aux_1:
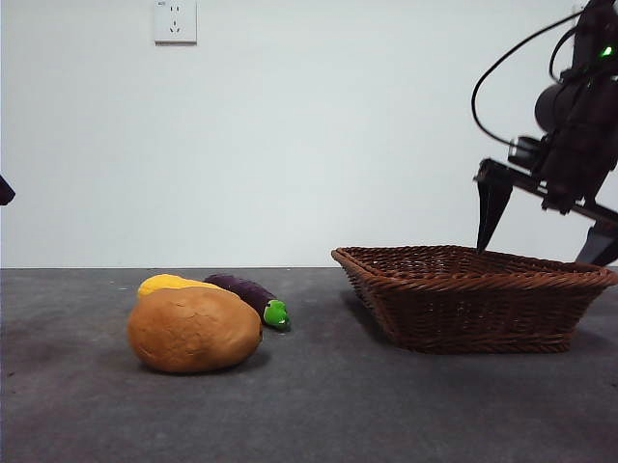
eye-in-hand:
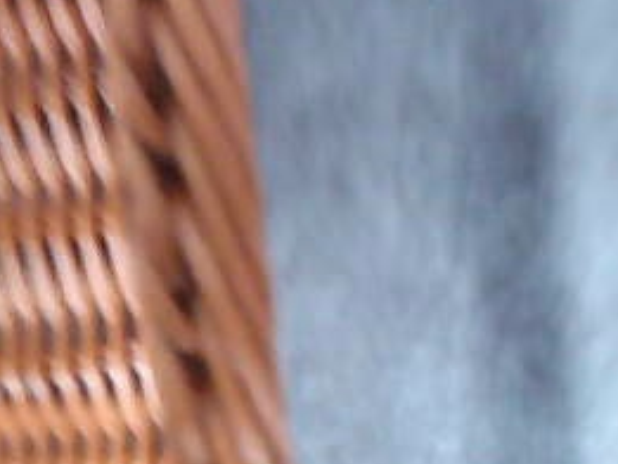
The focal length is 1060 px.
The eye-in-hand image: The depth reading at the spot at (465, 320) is 16.6 cm.
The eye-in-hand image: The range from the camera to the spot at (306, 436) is 17.5 cm.
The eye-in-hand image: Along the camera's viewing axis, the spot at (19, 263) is 18.9 cm out.
